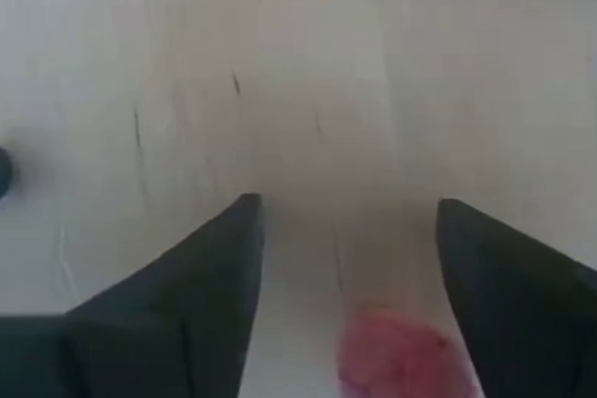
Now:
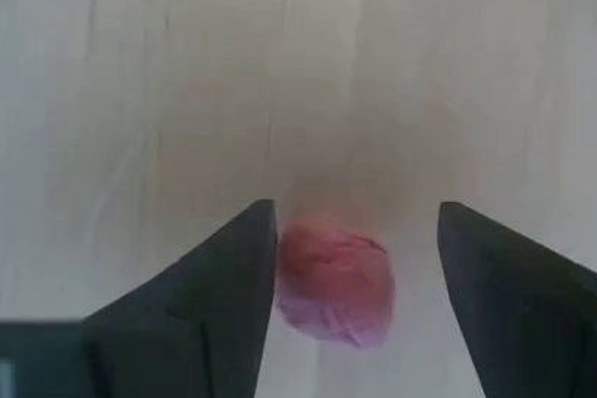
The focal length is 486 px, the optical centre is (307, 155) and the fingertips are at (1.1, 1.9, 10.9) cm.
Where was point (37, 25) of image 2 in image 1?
[100, 201]
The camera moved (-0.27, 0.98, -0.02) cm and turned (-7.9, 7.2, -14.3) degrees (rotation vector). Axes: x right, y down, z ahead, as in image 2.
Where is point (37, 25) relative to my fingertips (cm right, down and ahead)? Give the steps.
Same point in image 1: (100, 201)
Lens distortion: small
Corrected for the turn = (100, 201) rotated by (7.9, -7.2, 14.3) degrees = (26, 71)
Parallax in y = 71 - 25 = 46 px
Pixels from centre = 71 - 155 = -84 px
Depth = (focal length · move down - pixels from centre · move ahead) / parallax = (486 · 0.98 - (-84) · (-0.02)) / 46 = (476.28 - 1.68) / 46 = 474.6 / 46 = 10.3 cm
Right of the camera = (x - centre x) · depth / focal length = (37 - 307) · 10.3 / 486 = -5.7 cm
Down from the camera = (y - centre y) · depth / focal length = (25 - 155) · 10.3 / 486 = -2.8 cm
From the fingertips = (right, down, depth) - fingertips = (-5.7, -2.8, 10.3) - (1.1, 1.9, 10.9) = (-6.8, -4.7, -0.6) cm
If I closed now, would that point be between the fingertips? no
